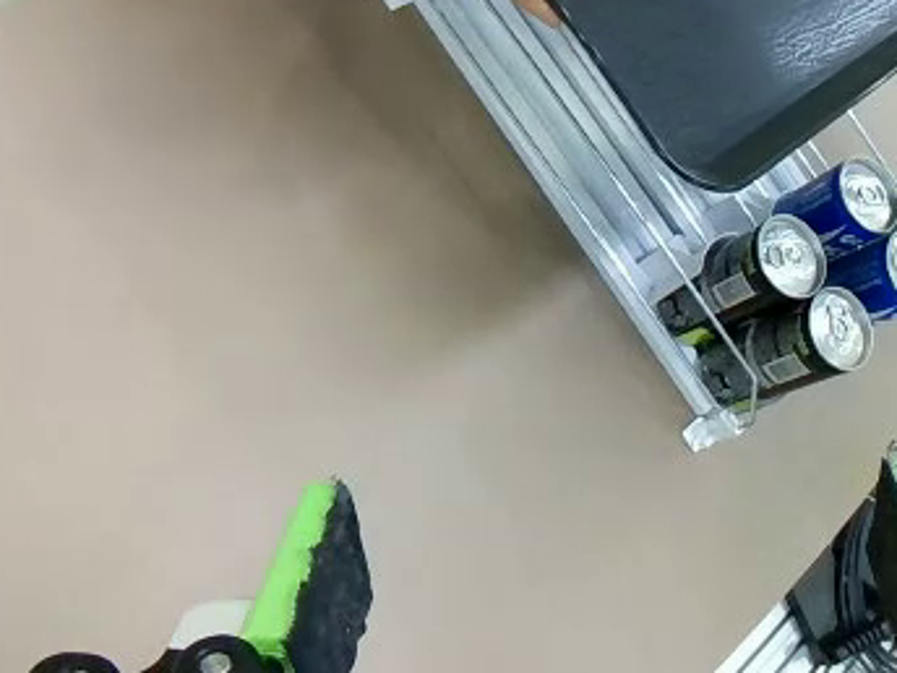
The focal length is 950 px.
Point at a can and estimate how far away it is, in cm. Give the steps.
Location: (846, 202)
Opposite edges: (823, 176), (862, 246)
Apparent span = sqrt((862 - 823)^2 + (246 - 176)^2) = 80 px
Physical span: about 5.0 cm
Depth = focal length * physical span / apparent span = 950 * 5.0 / 80 = 59.4 cm
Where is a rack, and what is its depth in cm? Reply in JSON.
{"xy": [642, 225], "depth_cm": 64.8}
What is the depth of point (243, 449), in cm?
48.6
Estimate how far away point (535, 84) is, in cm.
65.0
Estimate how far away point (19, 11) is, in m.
0.504
